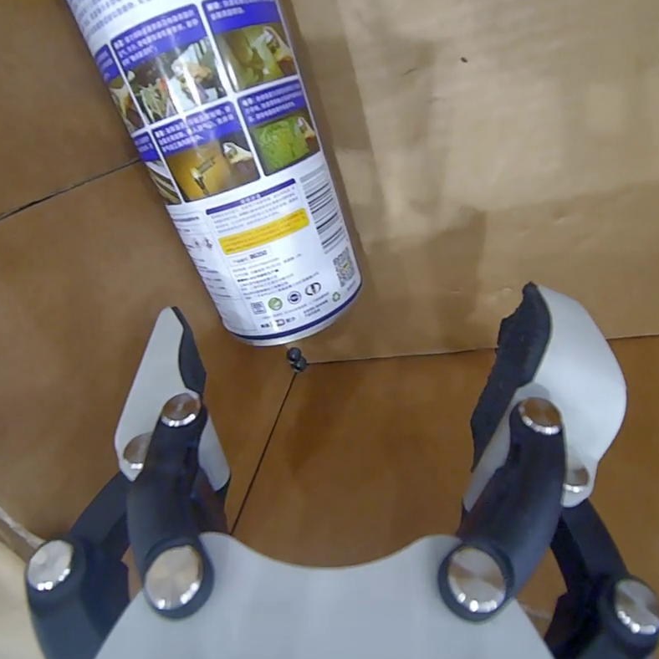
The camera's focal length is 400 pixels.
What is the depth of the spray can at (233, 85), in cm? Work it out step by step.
Real span ≈ 5.8 cm
Opposite edges: (124, 122), (297, 64)
Apparent span = √((297 − 124)² + (122 − 64)²) = 182 px
Depth = focal length × real span ÷ apparent span = 400 × 5.8 ÷ 182 = 12.7 cm
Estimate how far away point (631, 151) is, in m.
0.151
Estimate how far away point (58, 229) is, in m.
0.116
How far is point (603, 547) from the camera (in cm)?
7.2
